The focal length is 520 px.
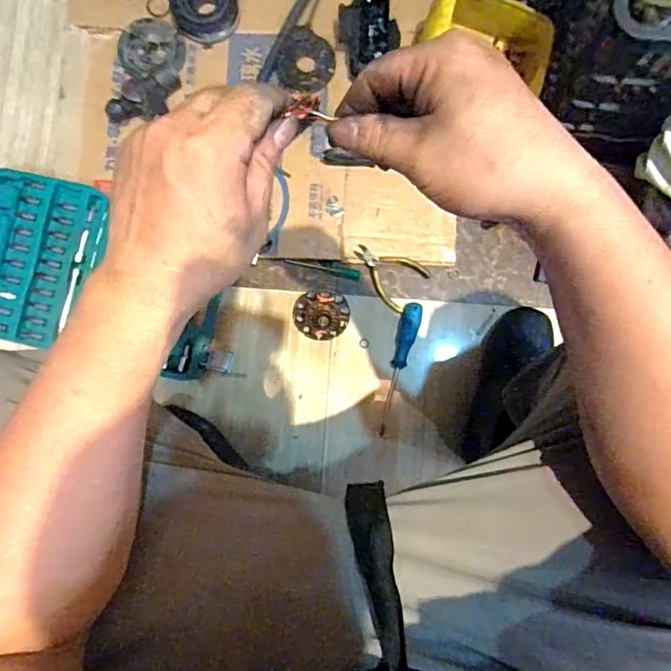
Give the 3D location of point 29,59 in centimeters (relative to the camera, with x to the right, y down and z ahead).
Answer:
(-50.5, -45.4, 85.5)

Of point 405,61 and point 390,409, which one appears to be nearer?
point 405,61

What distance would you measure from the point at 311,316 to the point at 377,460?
0.761 ft

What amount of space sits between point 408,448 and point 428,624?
0.404 metres

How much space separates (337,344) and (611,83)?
48.3 cm

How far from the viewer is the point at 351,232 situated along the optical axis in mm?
783

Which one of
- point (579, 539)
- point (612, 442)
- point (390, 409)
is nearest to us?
point (612, 442)

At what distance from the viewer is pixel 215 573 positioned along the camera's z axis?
1.191 ft

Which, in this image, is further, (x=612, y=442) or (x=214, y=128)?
(x=612, y=442)

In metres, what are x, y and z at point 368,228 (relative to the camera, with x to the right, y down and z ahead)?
(0.050, -0.163, 0.786)

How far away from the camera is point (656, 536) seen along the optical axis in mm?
269

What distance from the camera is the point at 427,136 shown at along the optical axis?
9.43 inches

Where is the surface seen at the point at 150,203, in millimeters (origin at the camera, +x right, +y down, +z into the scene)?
(-88, -63, 247)

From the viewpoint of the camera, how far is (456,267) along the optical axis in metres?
0.789

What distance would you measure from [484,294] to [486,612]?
51.0cm

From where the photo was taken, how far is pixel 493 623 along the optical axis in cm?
35.0

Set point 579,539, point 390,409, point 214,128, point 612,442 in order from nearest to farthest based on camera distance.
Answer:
point 214,128 → point 612,442 → point 579,539 → point 390,409

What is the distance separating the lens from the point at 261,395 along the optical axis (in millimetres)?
776

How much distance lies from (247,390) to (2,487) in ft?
1.702

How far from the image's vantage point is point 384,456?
752 millimetres

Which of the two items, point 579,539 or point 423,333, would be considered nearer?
point 579,539

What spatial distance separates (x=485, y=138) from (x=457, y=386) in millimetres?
586

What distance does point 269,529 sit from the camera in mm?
374
